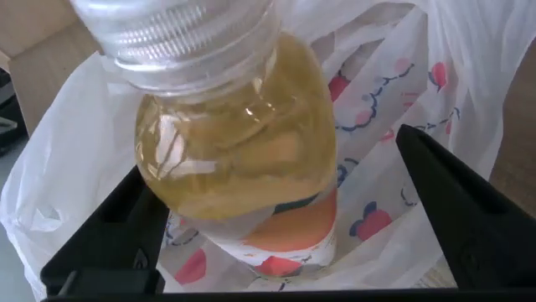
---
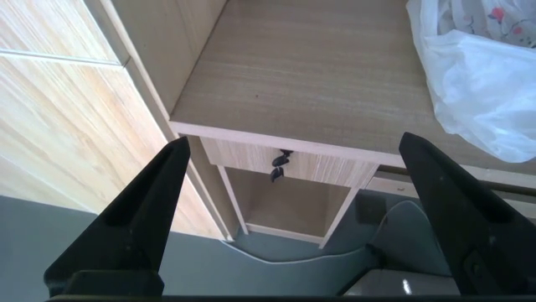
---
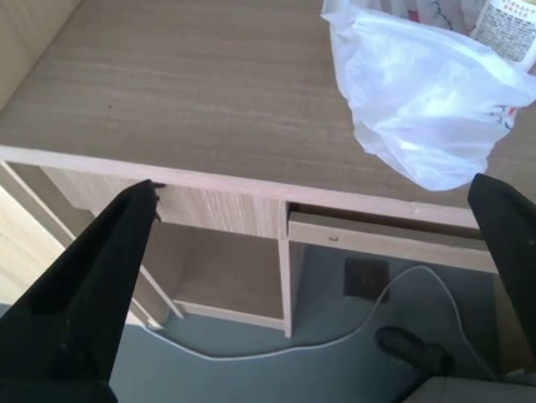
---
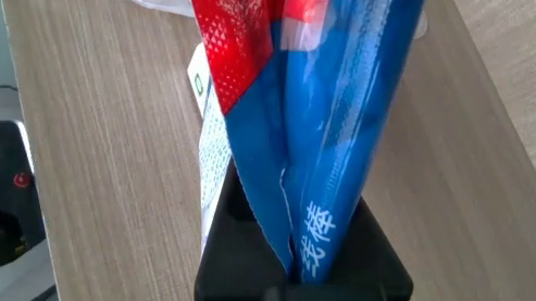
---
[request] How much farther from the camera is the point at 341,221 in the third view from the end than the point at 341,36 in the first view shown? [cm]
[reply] 75.0 cm
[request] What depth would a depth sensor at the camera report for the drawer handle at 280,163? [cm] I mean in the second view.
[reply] 42.1 cm
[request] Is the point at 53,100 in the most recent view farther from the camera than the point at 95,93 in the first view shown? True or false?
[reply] True
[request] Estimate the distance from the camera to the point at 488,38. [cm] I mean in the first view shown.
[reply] 17.5 cm
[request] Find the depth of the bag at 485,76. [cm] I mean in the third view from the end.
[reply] 31.9 cm
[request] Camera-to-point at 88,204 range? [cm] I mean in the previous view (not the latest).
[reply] 53.1 cm
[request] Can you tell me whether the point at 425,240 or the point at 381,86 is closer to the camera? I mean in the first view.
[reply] The point at 425,240
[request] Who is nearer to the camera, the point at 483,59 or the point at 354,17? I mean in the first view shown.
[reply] The point at 483,59
